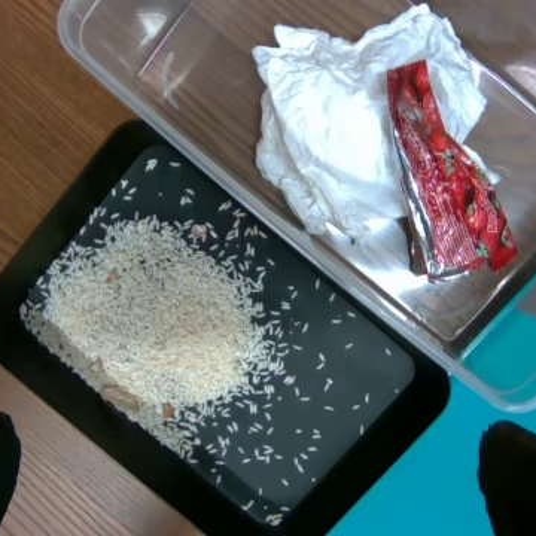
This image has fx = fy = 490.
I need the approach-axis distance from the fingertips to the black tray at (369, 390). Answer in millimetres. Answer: Approximately 200 mm.
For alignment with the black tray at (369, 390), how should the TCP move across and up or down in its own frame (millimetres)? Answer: The gripper should go 84 mm to the right and 157 mm down.
